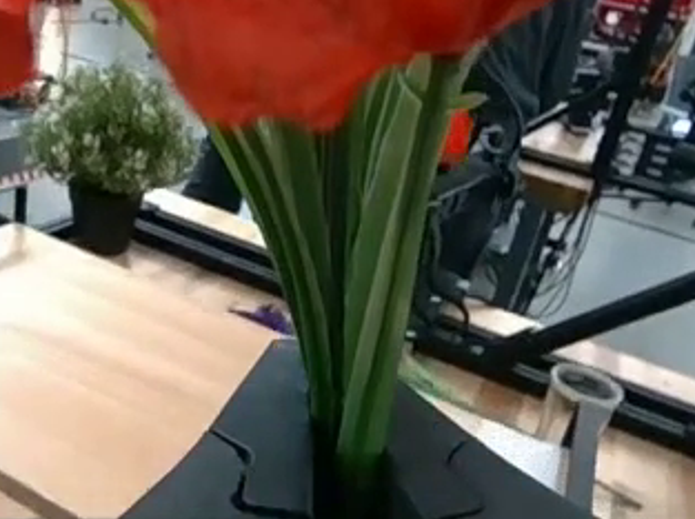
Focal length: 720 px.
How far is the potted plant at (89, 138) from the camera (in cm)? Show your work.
True size ≈ 14.0 cm
Edges: (49, 104), (149, 188)
Size in pixels = √((149 − 49)² + (188 − 104)²) = 131 px
Depth = focal length × true size ÷ size in pixels = 720 × 14.0 ÷ 131 = 76.9 cm
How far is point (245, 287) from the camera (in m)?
0.84
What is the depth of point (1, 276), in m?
0.45
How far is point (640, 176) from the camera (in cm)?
172.1
